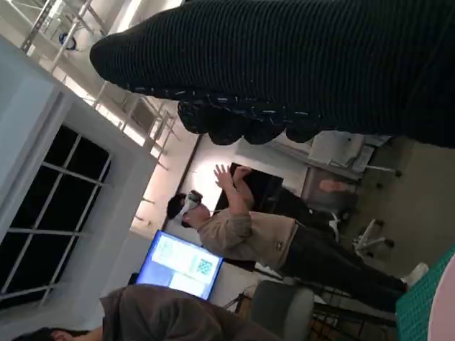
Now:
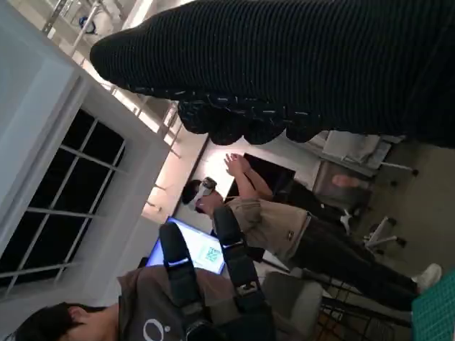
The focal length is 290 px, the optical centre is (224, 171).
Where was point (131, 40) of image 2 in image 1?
on the gripper
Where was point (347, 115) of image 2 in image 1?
on the gripper
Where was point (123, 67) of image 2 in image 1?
on the gripper
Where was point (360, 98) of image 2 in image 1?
on the gripper
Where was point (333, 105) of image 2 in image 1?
on the gripper
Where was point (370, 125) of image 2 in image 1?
on the gripper
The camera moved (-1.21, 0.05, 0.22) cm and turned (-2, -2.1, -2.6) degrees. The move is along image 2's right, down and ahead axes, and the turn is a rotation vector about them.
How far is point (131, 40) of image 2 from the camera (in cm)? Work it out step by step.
In image 1: it moves with the camera, so can't triangulate
Depth by eye: about 8.9 cm
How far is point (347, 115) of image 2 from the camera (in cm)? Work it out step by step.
In image 1: it moves with the camera, so can't triangulate
Depth by eye: about 7.1 cm
